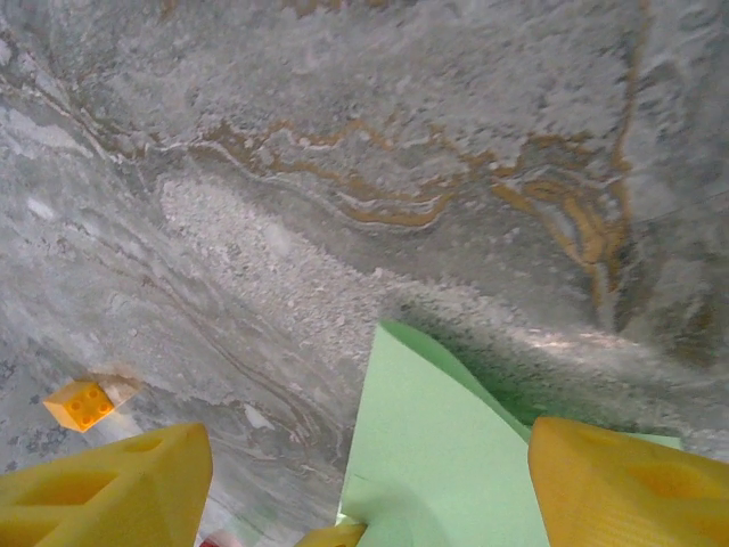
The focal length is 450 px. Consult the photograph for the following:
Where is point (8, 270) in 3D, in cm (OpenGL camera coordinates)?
(-30.9, 0.3, -38.0)

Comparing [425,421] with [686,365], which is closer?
[686,365]

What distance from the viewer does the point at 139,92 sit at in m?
0.152

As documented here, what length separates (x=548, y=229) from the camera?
0.314 feet

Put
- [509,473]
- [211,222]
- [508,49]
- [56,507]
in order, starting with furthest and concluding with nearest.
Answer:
[211,222] → [509,473] → [508,49] → [56,507]

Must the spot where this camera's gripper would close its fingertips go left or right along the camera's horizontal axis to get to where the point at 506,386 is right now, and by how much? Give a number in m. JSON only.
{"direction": "right", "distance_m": 0.039}

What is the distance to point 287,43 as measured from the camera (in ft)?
0.357

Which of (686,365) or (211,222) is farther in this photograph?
(211,222)

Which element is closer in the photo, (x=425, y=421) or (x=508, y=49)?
(x=508, y=49)

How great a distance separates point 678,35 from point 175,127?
0.140 metres

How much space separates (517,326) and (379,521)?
0.483 feet

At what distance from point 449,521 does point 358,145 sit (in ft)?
0.489

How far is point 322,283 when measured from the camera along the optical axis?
14.8 cm

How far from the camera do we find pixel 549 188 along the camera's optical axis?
0.299ft

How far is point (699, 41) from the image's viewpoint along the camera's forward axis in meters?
0.067

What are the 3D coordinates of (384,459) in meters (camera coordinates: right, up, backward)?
(0.008, -0.076, -0.182)

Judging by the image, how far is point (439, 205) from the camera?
0.354ft

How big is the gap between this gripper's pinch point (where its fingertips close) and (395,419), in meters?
0.070

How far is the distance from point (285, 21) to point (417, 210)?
0.182 ft

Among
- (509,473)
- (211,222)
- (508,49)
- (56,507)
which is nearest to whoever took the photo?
(56,507)

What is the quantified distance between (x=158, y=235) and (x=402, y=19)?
0.148 m

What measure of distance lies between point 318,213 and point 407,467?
10.7 cm

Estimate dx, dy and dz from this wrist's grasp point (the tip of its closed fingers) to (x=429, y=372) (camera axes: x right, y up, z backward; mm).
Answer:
(18, 6, -41)

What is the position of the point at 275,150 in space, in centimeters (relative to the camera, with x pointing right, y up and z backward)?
(-2.7, 3.6, -13.0)

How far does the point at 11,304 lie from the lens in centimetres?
44.5

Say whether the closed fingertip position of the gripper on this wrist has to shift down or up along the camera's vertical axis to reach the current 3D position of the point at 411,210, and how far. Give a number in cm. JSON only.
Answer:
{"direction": "up", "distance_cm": 5.2}

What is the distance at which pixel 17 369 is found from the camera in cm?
60.5
